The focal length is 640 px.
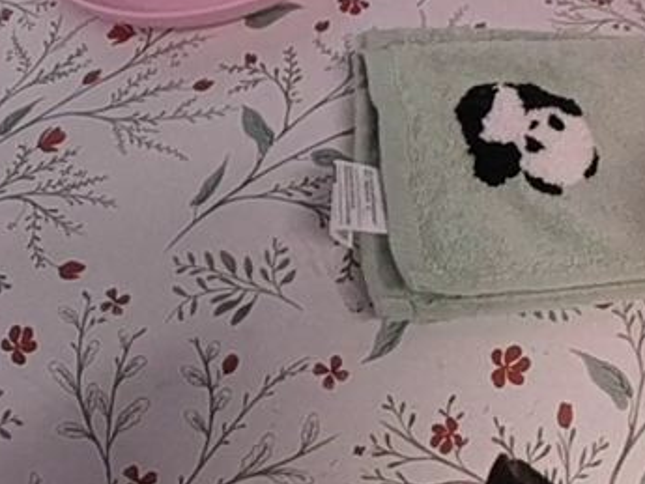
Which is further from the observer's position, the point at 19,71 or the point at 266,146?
the point at 19,71

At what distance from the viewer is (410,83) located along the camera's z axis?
0.295 metres

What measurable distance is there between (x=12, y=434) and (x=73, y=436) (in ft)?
0.090

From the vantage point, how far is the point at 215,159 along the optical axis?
0.281 meters

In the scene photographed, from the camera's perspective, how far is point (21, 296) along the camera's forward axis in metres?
0.253

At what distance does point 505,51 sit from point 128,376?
0.766 ft

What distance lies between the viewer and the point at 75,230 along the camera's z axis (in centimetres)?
26.7

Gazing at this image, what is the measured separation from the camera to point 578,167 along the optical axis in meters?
0.267

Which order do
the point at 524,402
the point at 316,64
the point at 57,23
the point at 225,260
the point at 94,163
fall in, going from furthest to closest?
the point at 57,23 → the point at 316,64 → the point at 94,163 → the point at 225,260 → the point at 524,402

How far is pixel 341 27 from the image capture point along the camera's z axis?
1.031ft

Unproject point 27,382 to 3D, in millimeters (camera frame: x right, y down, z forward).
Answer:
(-118, 60, 237)

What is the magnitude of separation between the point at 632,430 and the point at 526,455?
0.147 feet

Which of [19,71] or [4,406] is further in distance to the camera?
[19,71]

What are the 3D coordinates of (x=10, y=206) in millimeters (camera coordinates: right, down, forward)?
(-146, -15, 274)

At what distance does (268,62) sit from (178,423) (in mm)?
177

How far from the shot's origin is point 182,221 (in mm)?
268

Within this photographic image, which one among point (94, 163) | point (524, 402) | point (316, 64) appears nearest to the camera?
point (524, 402)

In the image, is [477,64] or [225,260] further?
[477,64]

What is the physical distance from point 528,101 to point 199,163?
15.6 centimetres

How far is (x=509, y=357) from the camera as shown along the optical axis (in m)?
0.238

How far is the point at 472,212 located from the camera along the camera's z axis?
0.264m

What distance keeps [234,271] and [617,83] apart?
0.209 m

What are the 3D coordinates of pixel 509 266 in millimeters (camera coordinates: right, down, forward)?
(76, 11, 253)
